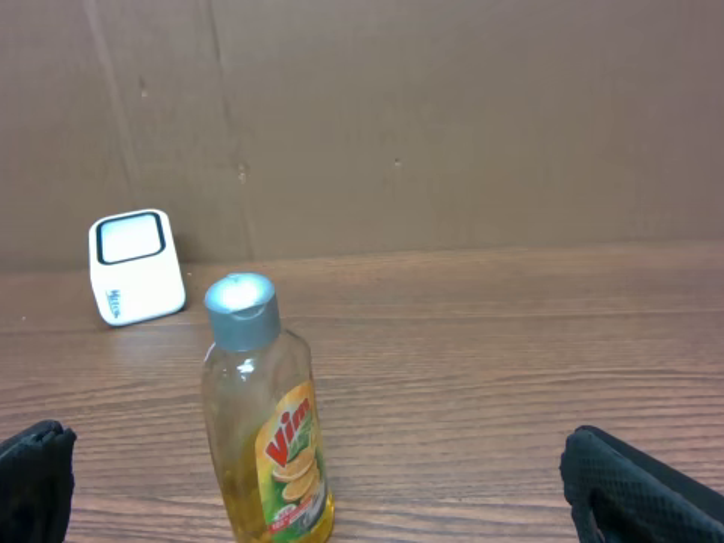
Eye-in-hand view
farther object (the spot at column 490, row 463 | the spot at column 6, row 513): the spot at column 490, row 463
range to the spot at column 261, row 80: 0.550 m
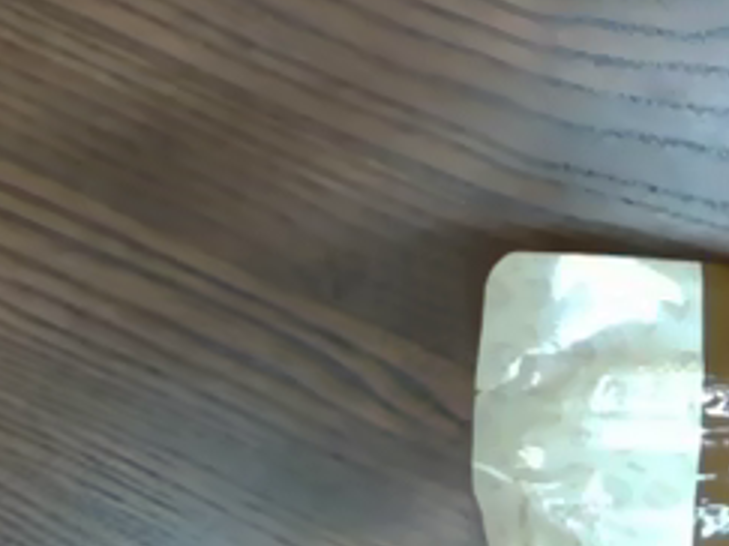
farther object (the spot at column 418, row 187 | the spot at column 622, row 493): the spot at column 418, row 187
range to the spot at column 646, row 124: 0.225 m
